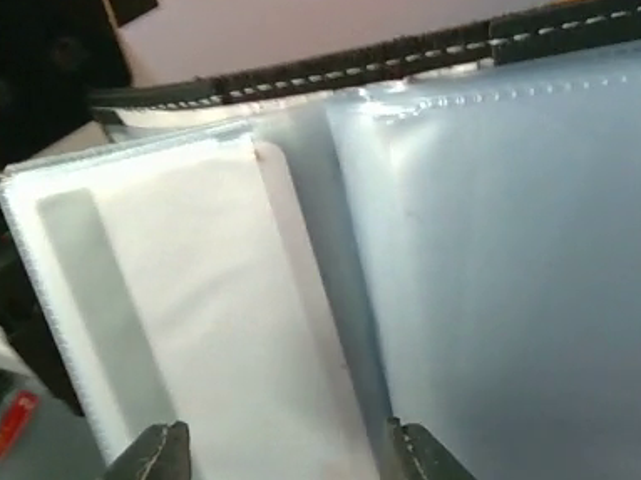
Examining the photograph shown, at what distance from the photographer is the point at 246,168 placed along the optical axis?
0.10 m

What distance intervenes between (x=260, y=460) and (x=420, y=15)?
2.170 feet

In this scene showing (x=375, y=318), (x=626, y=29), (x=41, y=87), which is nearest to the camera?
(x=626, y=29)

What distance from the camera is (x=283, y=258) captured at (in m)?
0.10

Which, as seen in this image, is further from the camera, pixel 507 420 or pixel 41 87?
pixel 41 87

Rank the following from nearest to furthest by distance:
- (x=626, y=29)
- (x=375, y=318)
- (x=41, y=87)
(x=626, y=29), (x=375, y=318), (x=41, y=87)

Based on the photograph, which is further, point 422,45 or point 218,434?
point 218,434

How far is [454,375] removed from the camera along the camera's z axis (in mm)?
106

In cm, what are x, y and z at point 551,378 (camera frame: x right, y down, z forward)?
(3.5, 2.1, 10.2)

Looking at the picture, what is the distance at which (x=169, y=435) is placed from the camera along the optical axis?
8.6cm

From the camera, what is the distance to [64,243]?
0.375 feet

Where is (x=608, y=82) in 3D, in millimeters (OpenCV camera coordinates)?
(36, -20, 84)

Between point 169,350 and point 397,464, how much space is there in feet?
0.16

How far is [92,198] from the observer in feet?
0.36

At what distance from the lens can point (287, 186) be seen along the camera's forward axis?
98 mm

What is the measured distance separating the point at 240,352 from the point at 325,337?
0.051 feet

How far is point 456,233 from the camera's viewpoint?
0.10 m

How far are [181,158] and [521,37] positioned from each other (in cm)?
5.2

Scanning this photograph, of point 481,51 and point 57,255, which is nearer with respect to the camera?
point 481,51

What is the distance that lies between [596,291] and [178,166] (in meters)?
0.06

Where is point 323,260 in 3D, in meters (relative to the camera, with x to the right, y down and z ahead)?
(0.000, 0.003, 0.103)

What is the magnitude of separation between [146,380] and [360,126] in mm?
62

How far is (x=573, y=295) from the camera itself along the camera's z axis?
0.312ft
